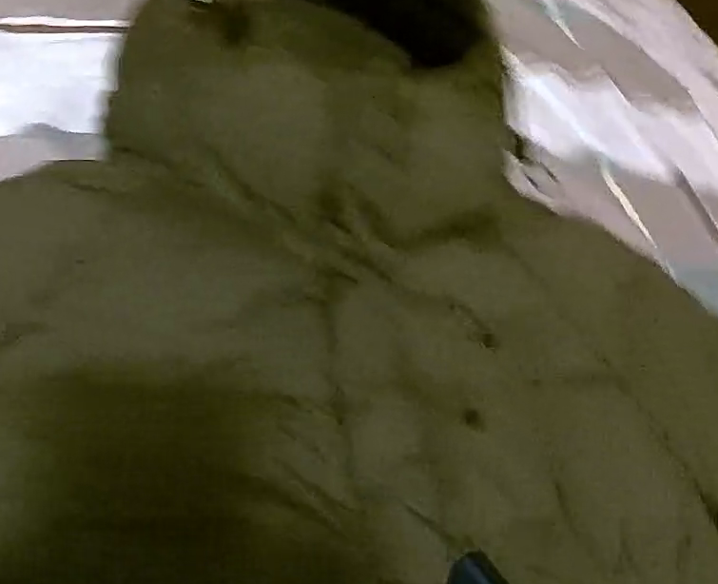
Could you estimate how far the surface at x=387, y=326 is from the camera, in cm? It's 33.5 cm away.
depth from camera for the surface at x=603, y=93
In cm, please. Roughly 66.3 cm.
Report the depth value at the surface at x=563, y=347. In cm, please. Close to 37.4 cm.
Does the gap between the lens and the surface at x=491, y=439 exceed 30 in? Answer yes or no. no
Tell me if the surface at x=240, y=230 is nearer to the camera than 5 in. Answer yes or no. no
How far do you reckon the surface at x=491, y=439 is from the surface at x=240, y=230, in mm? About 181 mm.
